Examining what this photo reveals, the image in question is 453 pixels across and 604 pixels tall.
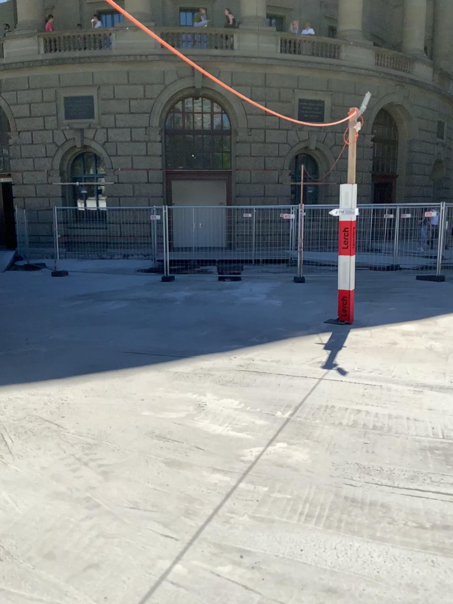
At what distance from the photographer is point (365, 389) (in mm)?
4285

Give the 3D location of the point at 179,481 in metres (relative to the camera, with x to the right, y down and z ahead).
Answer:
(-0.27, 1.02, 2.83)

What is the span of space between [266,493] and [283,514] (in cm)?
21

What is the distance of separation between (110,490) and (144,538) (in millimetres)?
470

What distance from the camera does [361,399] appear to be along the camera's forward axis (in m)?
4.08

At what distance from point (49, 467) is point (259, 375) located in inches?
89.0

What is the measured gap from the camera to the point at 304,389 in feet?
14.2

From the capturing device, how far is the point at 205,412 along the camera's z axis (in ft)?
12.6

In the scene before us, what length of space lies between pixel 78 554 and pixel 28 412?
1.80 meters

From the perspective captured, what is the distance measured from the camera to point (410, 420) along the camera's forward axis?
3.67m

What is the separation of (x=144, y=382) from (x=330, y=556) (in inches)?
104

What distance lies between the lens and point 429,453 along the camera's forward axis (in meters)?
3.18

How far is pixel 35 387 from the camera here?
427cm

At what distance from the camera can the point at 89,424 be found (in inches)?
141

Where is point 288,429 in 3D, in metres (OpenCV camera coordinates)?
(0.43, 0.91, 3.54)

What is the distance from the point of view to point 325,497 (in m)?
2.67

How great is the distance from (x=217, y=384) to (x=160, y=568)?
7.88 feet

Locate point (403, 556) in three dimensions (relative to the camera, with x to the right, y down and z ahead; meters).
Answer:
(0.77, 1.12, 2.19)
